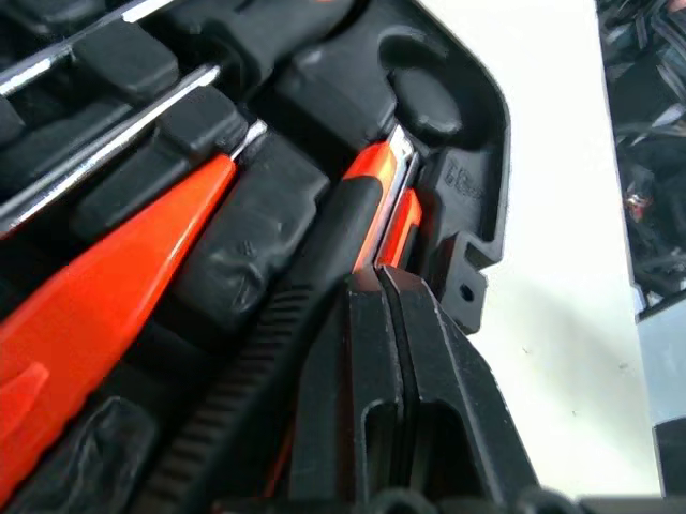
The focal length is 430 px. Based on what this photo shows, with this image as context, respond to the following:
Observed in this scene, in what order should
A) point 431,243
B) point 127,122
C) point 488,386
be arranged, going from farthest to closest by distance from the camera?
point 431,243, point 127,122, point 488,386

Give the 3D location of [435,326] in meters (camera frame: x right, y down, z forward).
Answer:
(0.015, 0.011, 0.070)

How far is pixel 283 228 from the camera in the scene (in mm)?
97

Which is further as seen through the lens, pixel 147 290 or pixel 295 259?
pixel 295 259

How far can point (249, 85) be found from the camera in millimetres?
113

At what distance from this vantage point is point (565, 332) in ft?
0.548

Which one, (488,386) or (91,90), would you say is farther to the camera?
(91,90)

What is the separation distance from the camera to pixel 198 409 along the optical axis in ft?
0.238

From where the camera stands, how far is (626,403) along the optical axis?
0.168m

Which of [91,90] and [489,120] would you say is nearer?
[91,90]

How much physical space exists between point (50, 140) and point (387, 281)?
0.235 feet

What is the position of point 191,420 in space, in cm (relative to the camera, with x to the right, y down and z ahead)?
(-2.6, 2.8, 7.2)

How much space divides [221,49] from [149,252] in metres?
0.063

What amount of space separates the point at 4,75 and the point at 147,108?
1.00 inches

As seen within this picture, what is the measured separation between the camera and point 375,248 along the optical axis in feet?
0.359

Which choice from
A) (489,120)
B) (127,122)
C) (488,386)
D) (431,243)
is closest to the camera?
(488,386)

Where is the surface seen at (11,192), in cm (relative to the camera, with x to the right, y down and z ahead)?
(-5.9, -1.2, 7.3)

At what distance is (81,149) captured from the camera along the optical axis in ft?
0.267

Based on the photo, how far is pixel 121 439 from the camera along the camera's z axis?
66mm

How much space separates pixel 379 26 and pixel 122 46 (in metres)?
0.092

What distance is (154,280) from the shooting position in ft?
0.251

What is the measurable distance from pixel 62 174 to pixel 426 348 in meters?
0.072

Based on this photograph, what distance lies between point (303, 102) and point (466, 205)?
0.192 feet
